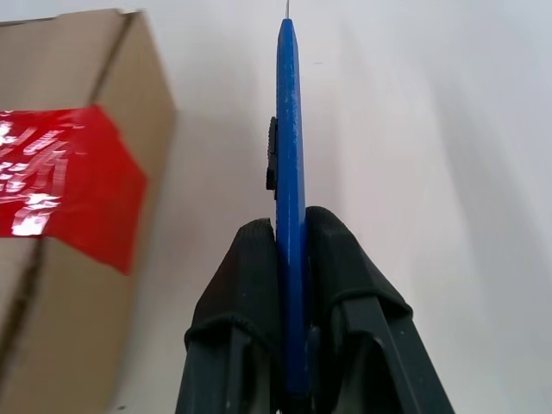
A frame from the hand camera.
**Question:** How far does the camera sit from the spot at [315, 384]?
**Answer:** roughly 6.2 cm

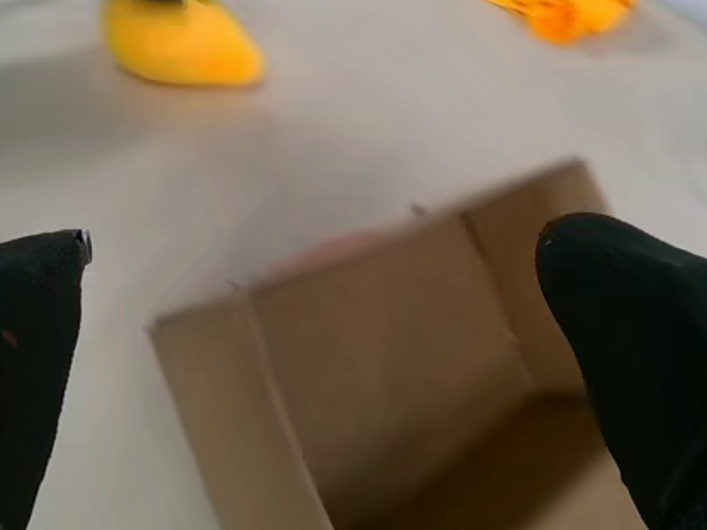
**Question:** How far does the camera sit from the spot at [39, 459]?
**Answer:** roughly 7.9 cm

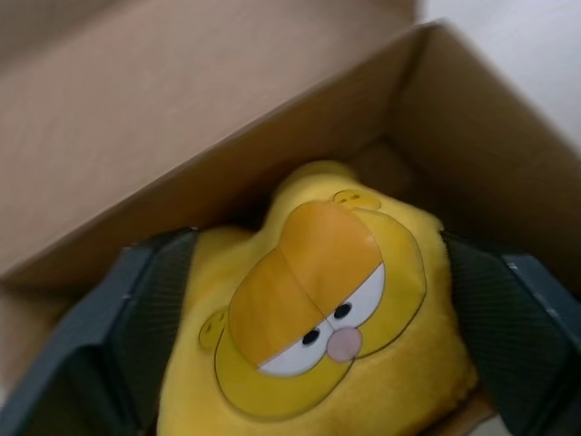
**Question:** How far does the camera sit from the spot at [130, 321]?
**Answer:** roughly 6.2 cm

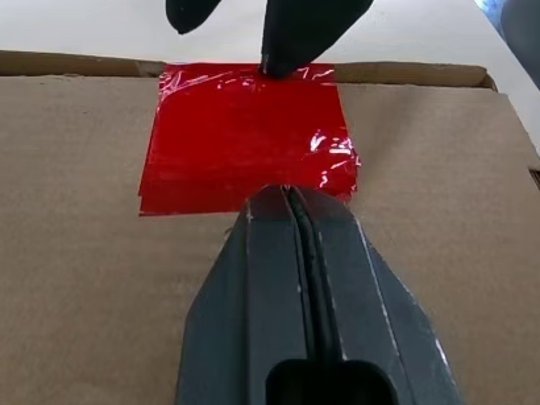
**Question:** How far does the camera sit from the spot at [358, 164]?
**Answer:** roughly 11.4 cm

